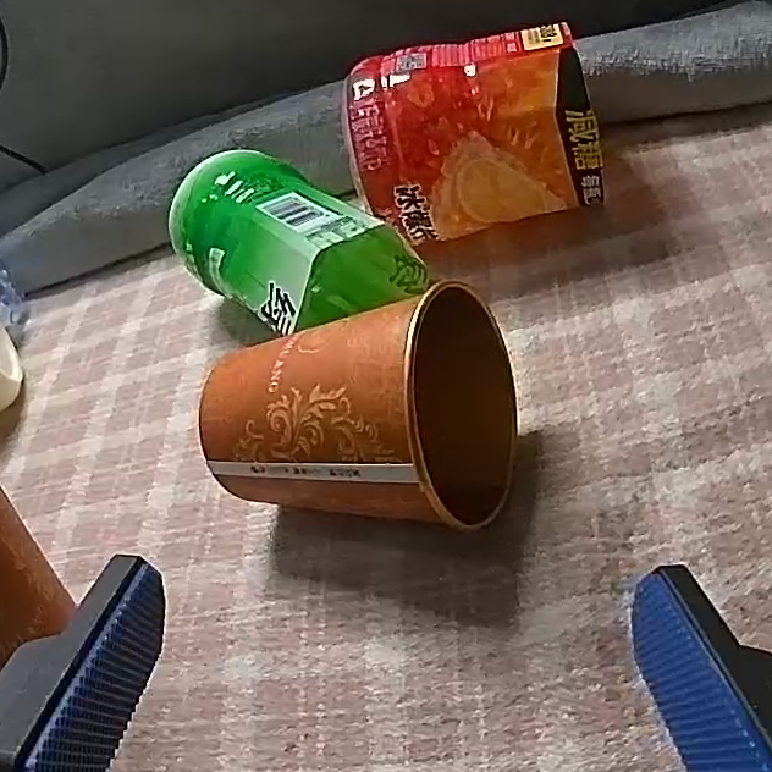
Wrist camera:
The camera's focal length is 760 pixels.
If a robot asked for the item further left, in the camera's view, chose wrongly, which did it take, the red bottle near (468,142) or the green bottle near (282,246)?
[A] the red bottle
[B] the green bottle
A
Printed on a clear overhead transparency and flipped over, which side of the red bottle near (468,142) would the green bottle near (282,246) show up on, left or right?
[A] left
[B] right
B
